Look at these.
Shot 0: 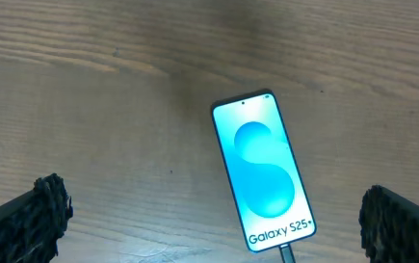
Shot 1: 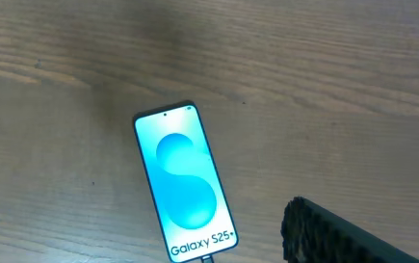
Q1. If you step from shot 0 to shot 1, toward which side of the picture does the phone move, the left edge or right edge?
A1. Left edge

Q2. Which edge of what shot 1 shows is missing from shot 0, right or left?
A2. Right

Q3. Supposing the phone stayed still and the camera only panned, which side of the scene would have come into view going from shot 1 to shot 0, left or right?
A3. Left

